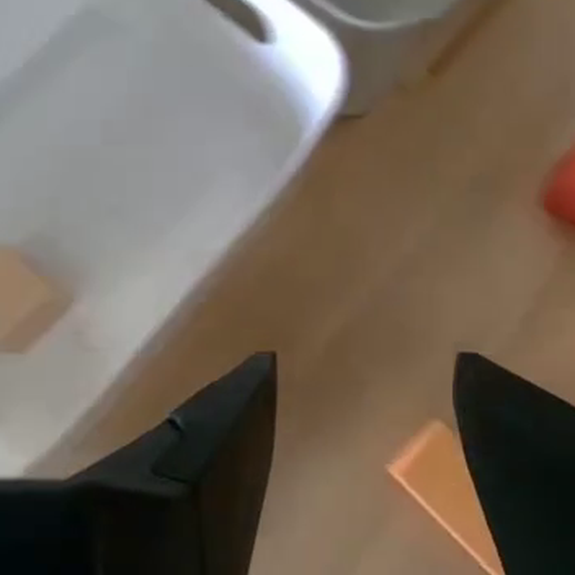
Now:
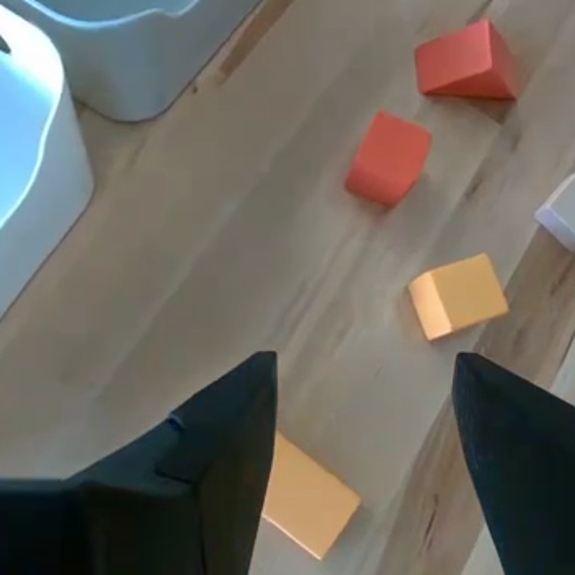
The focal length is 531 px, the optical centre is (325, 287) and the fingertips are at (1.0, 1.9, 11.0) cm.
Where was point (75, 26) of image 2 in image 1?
[360, 26]
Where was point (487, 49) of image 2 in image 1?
out of view
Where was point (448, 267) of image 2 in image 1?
out of view
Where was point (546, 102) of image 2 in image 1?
out of view
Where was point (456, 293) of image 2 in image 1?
out of view
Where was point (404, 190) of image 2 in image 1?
out of view
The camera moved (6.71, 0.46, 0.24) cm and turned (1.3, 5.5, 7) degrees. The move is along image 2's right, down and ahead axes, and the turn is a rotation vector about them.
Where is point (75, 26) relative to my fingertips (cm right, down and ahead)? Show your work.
In image 1: (360, 26)
Lens distortion: small
With the camera's turn undone = (360, 26) rotated by (-1.3, -5.5, -7) degrees = (278, 41)
Shift in x = 278 - 75 = 203 px
Pixels from centre = 278 - 325 = -47 px
Depth = (focal length * move right - pixels from centre * move ahead) / shift = (531 * 6.71 - (-47) * 0.24) / 203 = (3563.01 - (-11.28)) / 203 = 3574.29 / 203 = 17.6 cm
Right of the camera = (x - centre x) * depth / focal length = (75 - 325) * 17.6 / 531 = -8.3 cm
Down from the camera = (y - centre y) * depth / focal length = (26 - 287) * 17.6 / 531 = -8.7 cm
From the fingertips = (right, down, depth) - fingertips = (-8.3, -8.7, 17.6) - (1.0, 1.9, 11.0) = (-9.3, -10.6, 6.6) cm
Between the fingers? no
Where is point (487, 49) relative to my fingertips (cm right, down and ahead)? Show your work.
In image 1: out of view, so can't triangulate
Depth ~ 27.0 cm
Right of the camera = (x - centre x) * depth / focal length = (487 - 325) * 27.0 / 531 = 8.2 cm
Down from the camera = (y - centre y) * depth / focal length = (49 - 287) * 27.0 / 531 = -12.1 cm
From the fingertips = (right, down, depth) - fingertips = (8.2, -12.1, 27.0) - (1.0, 1.9, 11.0) = (7.2, -14.0, 16.0) cm
Between the fingers? no
